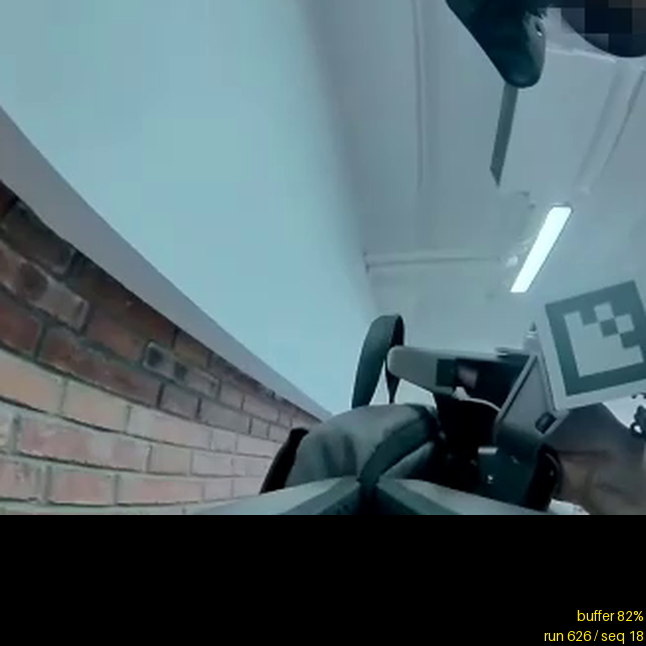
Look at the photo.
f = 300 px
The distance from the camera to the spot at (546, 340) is 12.4 centimeters.
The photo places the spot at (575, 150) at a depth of 145.4 centimeters.
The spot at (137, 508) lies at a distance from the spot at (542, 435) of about 59.8 centimeters.
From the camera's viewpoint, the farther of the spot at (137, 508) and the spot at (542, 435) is the spot at (137, 508).
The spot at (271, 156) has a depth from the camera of 78.3 centimeters.
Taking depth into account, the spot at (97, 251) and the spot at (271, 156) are 51.7 centimeters apart.
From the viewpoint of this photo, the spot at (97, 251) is 35.2 centimeters away.
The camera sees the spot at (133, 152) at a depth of 35.4 centimeters.
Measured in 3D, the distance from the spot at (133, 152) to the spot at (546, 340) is 45.5 centimeters.
